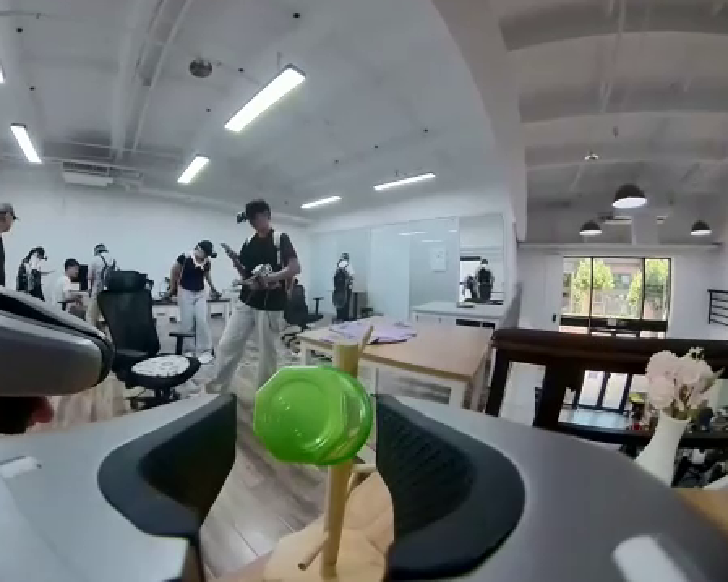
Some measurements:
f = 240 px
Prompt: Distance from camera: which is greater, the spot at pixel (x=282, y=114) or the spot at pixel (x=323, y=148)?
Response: The spot at pixel (x=323, y=148)

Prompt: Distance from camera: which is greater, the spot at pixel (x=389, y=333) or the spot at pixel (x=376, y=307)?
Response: The spot at pixel (x=376, y=307)

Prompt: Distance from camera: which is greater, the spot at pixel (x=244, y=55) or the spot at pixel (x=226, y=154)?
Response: The spot at pixel (x=226, y=154)

